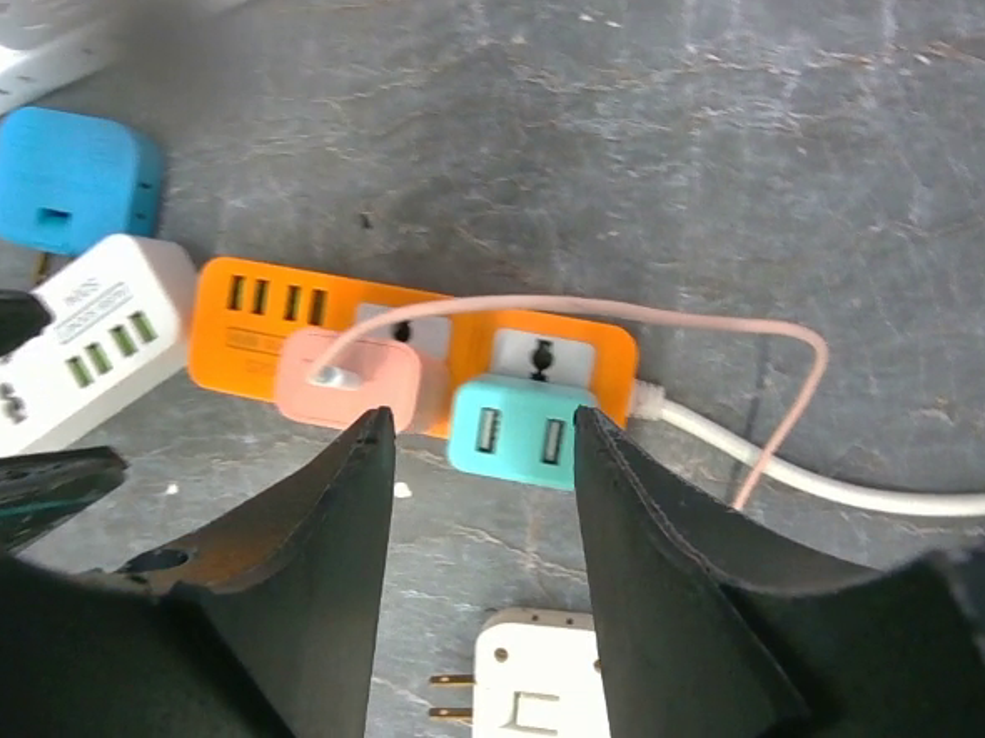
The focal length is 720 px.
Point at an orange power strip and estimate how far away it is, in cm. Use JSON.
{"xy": [261, 299], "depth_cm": 25.8}
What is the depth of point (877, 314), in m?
0.255
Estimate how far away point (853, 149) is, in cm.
25.5
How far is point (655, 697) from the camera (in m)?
0.077
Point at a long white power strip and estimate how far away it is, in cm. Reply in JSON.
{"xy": [19, 404], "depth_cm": 27.4}
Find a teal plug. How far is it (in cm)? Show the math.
Position in the image: (511, 416)
Opposite edges: (511, 479), (528, 380)
Apparent span = sqrt((528 - 511)^2 + (479 - 380)^2) = 100 px
Physical span ≈ 2.8 cm
Depth = focal length * physical span / apparent span = 720 * 2.8 / 100 = 20.2 cm
